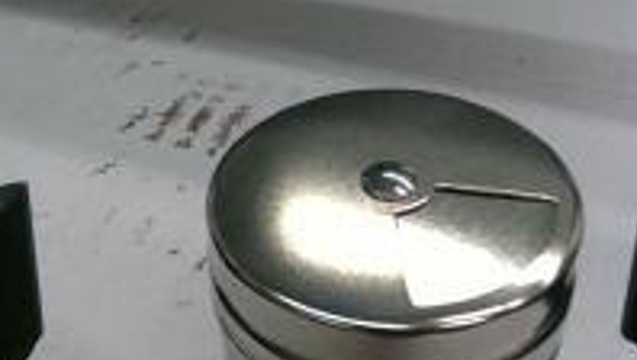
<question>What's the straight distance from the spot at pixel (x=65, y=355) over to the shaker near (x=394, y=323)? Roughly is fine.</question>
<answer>It's about 12 centimeters.</answer>
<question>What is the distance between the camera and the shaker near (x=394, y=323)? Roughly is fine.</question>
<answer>The camera is 7 centimeters from the shaker near (x=394, y=323).</answer>
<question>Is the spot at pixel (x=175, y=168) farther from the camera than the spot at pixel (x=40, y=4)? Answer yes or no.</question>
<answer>no</answer>
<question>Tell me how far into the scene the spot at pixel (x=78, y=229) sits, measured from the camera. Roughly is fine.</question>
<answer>Its depth is about 19 centimeters.</answer>
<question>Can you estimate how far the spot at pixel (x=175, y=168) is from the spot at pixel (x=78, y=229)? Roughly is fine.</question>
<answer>Somewhere around 4 centimeters.</answer>
